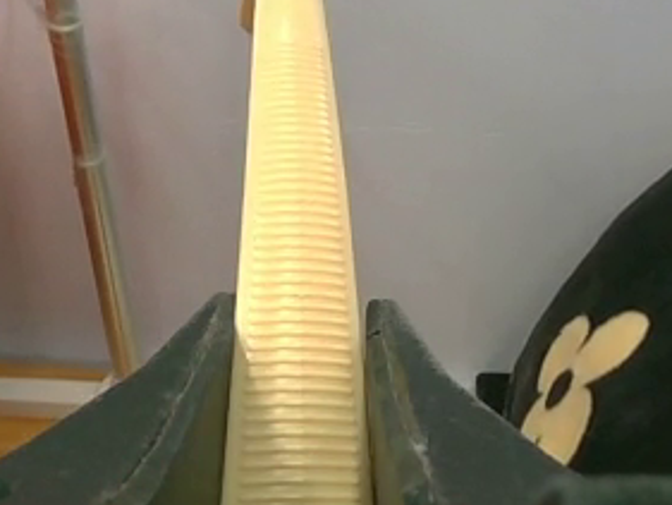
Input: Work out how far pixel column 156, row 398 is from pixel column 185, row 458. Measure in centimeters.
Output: Roughly 1.1 cm.
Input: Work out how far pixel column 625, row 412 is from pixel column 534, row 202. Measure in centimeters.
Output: Roughly 35.1 cm.
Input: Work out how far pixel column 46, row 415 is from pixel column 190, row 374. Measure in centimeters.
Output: Roughly 73.7 cm.
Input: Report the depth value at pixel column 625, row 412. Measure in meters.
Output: Roughly 0.427 m.
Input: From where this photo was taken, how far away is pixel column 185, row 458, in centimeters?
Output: Roughly 9.3 cm.
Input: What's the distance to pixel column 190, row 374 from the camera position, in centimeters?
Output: Roughly 11.0 cm.
